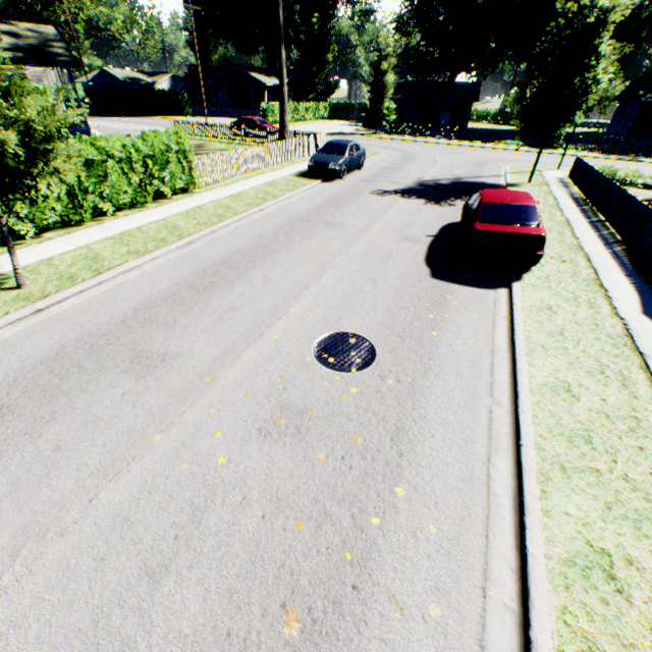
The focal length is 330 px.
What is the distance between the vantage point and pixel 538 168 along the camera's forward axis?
22438 millimetres

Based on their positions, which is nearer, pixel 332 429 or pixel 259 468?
pixel 259 468

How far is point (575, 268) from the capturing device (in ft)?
29.5

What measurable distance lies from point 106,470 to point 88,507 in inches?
17.1

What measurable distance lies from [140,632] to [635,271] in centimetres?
1256

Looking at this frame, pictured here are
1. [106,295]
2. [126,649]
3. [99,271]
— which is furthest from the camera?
[99,271]

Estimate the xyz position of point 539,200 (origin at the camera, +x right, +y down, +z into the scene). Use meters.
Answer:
(9.92, -5.85, 15.15)

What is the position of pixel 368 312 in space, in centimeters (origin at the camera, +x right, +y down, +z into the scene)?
(90, -29, 695)

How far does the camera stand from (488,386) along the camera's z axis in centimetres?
530

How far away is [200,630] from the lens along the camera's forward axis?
2.78m

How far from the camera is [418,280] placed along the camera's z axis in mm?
8242

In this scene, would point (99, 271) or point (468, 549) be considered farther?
point (99, 271)

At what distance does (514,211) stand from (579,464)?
6559 millimetres

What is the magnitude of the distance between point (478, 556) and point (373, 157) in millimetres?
25043

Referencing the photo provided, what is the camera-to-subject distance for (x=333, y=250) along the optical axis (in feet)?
31.6

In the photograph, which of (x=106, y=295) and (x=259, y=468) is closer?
(x=259, y=468)

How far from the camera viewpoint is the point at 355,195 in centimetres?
1498

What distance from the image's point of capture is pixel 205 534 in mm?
3375

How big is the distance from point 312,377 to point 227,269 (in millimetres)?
4440

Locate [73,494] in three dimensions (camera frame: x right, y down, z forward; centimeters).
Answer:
(-282, 189, 365)

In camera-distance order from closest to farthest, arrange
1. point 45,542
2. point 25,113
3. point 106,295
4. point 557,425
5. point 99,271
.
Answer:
point 45,542 < point 557,425 < point 25,113 < point 106,295 < point 99,271

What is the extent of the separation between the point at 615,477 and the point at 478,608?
2.47m

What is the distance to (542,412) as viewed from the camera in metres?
4.76
